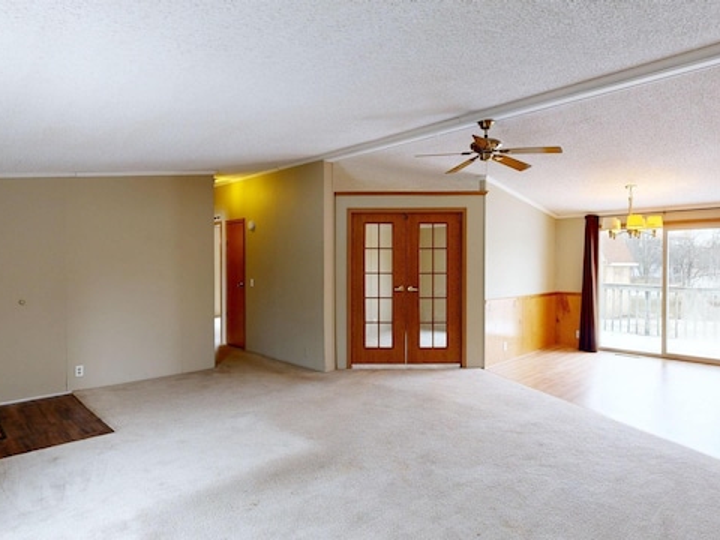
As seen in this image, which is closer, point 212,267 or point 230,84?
point 230,84

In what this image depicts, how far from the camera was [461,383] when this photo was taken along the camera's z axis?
17.4 feet

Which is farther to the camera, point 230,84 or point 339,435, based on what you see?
point 339,435

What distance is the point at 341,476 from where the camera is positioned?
121 inches

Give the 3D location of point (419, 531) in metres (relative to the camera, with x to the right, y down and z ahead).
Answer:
(0.30, 1.30, 2.45)

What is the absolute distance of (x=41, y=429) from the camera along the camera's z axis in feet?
13.0

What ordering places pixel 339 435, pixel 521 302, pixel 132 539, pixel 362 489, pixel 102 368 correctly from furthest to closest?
pixel 521 302
pixel 102 368
pixel 339 435
pixel 362 489
pixel 132 539

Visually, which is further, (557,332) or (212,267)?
(557,332)

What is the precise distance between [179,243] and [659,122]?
4.96 m

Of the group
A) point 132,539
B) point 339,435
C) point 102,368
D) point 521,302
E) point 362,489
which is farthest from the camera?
point 521,302

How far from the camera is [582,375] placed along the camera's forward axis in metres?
6.13

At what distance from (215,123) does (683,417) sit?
15.3 feet

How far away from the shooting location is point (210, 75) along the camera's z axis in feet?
8.61

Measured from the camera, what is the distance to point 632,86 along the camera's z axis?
3.08 metres

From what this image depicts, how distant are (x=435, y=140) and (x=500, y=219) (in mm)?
2380

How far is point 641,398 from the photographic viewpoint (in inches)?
199

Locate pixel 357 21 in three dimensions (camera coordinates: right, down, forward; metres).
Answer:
(-0.01, -1.08, 2.13)

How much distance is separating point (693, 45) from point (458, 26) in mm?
1392

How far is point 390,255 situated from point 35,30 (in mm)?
4485

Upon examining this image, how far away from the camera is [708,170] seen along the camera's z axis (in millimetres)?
5218

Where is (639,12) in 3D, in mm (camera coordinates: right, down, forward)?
(1263, -1161, 2211)

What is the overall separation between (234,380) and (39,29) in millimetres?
4070

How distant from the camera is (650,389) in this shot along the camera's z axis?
17.9 ft
